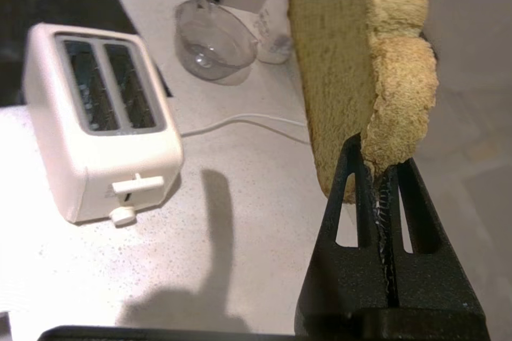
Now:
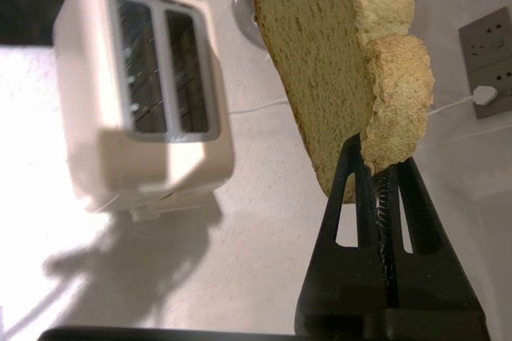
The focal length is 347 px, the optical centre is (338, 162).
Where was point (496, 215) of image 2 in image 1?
[444, 162]
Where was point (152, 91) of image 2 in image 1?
[103, 104]
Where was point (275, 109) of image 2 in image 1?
[231, 127]
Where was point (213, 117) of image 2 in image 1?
[158, 117]
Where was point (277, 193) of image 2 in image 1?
[248, 196]
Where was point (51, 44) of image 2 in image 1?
[24, 100]
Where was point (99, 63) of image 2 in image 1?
[55, 86]
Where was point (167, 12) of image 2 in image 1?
[106, 45]
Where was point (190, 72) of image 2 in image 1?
[133, 86]
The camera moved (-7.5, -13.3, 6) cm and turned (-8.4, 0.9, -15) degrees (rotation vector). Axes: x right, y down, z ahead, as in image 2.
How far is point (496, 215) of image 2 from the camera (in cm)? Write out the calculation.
Same point in image 1: (444, 162)
Lens distortion: small
With the camera's turn undone = (444, 162) rotated by (8.4, -0.9, 15) degrees = (442, 138)
Parallax in y = 138 - 215 = -77 px
Pixels from centre = 138 - 162 = -24 px
Depth = (focal length * move down - pixels from centre * move ahead) / parallax = (347 * (-13.3) - (-24) * 6) / (-77) = (-4615.1 - (-144)) / (-77) = -4471.1 / (-77) = 58.1 cm
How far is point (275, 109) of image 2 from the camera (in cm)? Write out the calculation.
Same point in image 1: (231, 127)
Lens distortion: small
With the camera's turn undone = (231, 127) rotated by (8.4, -0.9, 15) degrees = (242, 46)
Parallax in y = 46 - 109 = -63 px
Pixels from centre = 46 - 162 = -116 px
Depth = (focal length * move down - pixels from centre * move ahead) / parallax = (347 * (-13.3) - (-116) * 6) / (-63) = (-4615.1 - (-696)) / (-63) = -3919.1 / (-63) = 62.2 cm
